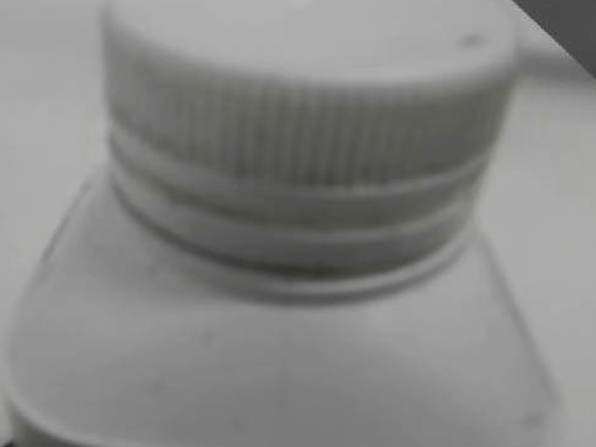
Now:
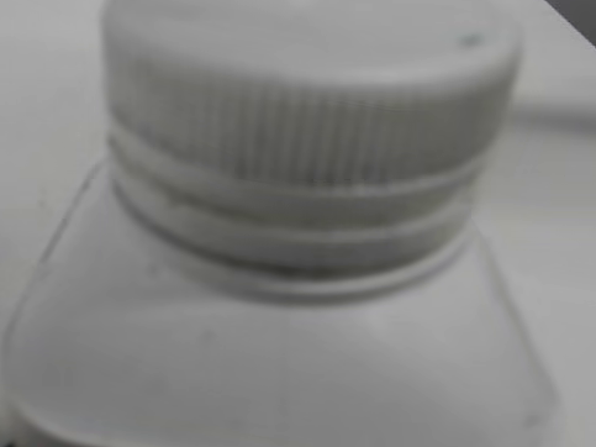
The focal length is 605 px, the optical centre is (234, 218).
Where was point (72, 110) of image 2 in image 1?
[18, 109]
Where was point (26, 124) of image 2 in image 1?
out of view
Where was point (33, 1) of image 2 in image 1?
out of view
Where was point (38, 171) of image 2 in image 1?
out of view
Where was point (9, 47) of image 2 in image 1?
out of view
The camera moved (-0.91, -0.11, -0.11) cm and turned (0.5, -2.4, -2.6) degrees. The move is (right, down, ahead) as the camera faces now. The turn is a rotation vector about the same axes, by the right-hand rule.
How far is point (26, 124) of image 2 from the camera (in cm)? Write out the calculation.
Match in image 1: out of view, so can't triangulate
Depth by eye ≈ 29.1 cm
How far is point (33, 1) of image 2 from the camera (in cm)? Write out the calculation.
Match in image 1: out of view, so can't triangulate
Depth by eye ≈ 42.9 cm
